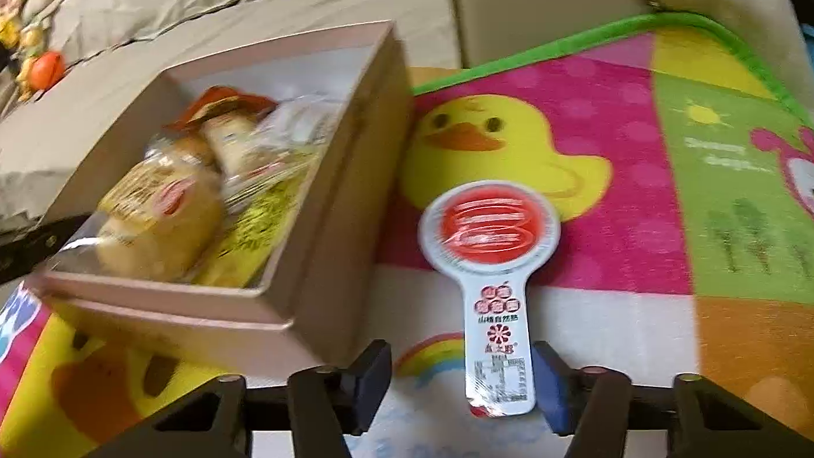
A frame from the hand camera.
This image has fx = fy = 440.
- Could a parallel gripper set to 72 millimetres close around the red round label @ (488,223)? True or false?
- true
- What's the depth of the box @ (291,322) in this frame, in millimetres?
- 129 millimetres
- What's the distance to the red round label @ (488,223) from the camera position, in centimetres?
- 18.9 centimetres
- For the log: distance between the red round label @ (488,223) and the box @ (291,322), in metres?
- 0.095 metres
